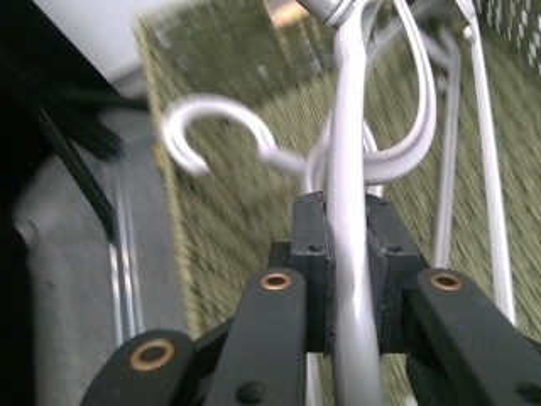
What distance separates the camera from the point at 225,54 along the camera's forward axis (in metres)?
0.308

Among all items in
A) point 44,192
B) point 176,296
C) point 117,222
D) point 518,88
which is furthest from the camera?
point 44,192

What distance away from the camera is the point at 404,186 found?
26.4cm

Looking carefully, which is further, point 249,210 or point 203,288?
point 249,210

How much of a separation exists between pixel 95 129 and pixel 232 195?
1.116m

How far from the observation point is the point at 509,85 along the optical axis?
0.268 metres

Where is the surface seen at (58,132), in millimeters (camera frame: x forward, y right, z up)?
(1132, -621, 207)

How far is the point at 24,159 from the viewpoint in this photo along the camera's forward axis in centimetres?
124.9

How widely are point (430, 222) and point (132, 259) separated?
1027 millimetres

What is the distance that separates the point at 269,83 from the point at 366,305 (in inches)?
11.48

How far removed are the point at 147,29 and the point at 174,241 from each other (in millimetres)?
182

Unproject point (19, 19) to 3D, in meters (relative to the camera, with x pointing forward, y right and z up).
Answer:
(0.980, -0.630, 0.463)

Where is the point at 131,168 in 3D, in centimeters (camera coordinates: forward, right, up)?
(128.9, -47.0, 11.8)

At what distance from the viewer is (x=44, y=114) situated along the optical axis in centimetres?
110.9

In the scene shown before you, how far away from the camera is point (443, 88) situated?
28.6cm

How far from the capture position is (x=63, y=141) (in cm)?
113.8

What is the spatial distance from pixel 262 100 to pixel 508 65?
210 mm

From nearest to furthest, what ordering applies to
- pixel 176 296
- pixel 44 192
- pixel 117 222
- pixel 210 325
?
pixel 210 325 < pixel 176 296 < pixel 117 222 < pixel 44 192

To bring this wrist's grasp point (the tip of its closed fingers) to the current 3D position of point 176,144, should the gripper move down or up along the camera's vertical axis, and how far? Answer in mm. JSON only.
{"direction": "up", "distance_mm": 39}

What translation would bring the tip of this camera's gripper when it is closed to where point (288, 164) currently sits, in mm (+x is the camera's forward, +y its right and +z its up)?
(127, -8, 32)

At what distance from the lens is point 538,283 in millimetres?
208

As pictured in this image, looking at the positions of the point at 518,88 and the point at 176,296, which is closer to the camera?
the point at 518,88

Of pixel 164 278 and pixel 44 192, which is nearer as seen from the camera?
pixel 164 278

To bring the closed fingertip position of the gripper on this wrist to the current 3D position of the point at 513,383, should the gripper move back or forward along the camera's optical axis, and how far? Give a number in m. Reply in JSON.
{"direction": "back", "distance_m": 0.066}

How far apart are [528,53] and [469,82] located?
45mm

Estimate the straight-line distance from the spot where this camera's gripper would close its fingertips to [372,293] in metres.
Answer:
0.033

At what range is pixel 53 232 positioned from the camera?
1.276m
